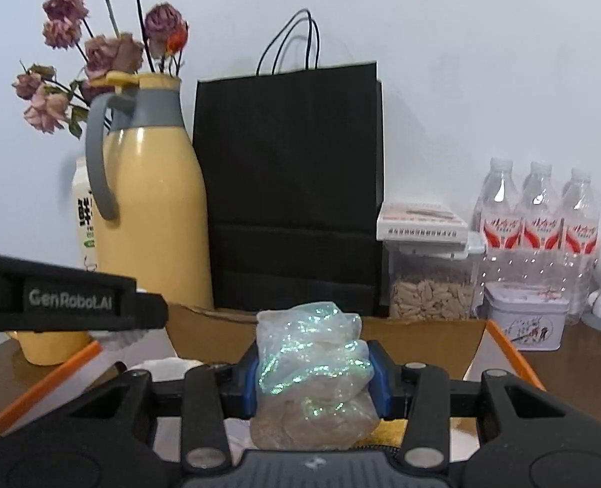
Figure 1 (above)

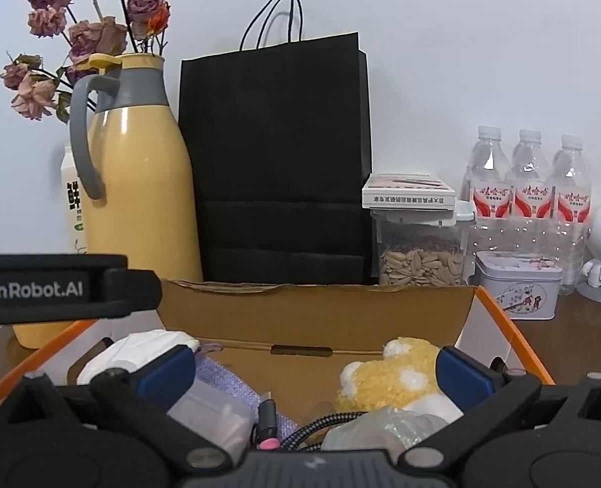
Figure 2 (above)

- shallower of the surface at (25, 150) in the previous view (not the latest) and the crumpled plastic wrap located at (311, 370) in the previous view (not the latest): the crumpled plastic wrap located at (311, 370) in the previous view (not the latest)
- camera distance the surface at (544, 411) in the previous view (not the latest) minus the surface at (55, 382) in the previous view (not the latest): -139 millimeters
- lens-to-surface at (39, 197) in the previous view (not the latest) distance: 745 millimeters
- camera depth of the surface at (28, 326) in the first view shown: 95 millimeters
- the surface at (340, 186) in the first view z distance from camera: 425 millimeters
